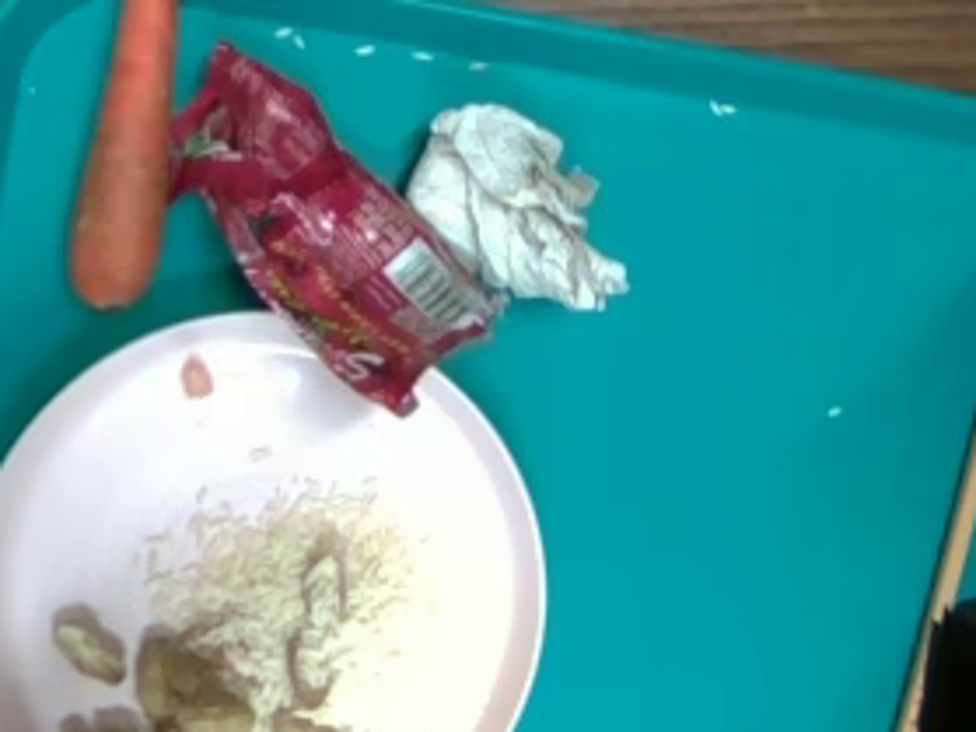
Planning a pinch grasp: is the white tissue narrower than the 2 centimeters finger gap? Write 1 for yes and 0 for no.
0
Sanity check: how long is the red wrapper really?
11.5 centimeters
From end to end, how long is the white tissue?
7.8 centimeters
